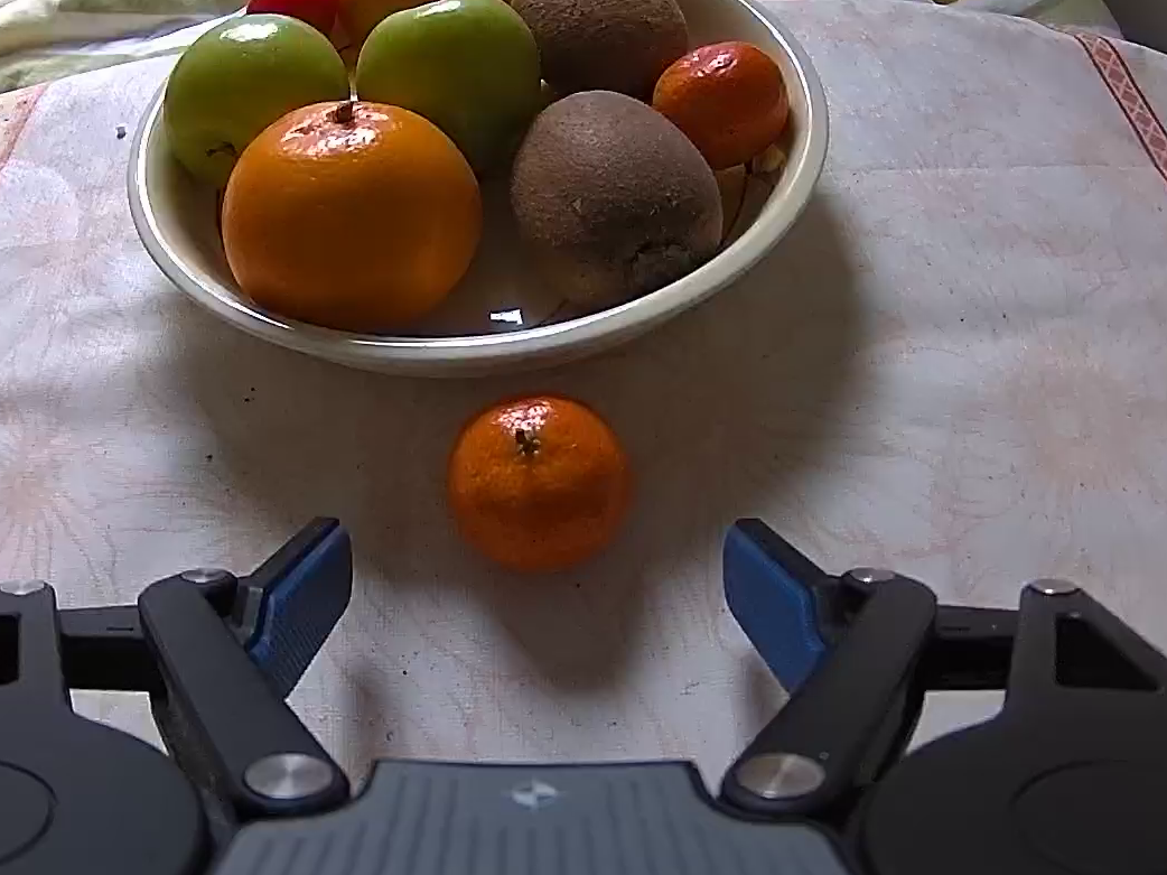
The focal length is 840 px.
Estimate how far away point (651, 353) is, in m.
0.211
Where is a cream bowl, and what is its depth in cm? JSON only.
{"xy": [339, 343], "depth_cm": 17.3}
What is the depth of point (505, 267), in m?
0.218
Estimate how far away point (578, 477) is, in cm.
15.9
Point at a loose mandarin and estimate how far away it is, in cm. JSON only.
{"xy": [537, 483], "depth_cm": 15.8}
